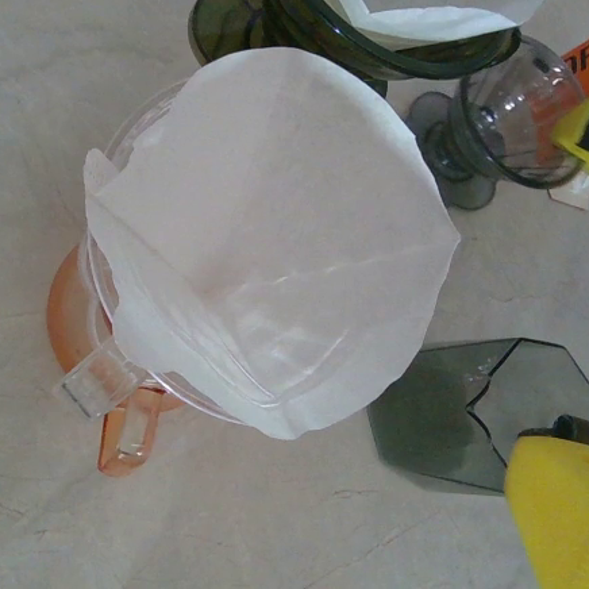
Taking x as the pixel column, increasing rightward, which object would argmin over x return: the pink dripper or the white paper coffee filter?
the pink dripper
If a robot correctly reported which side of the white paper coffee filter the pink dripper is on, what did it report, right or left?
left
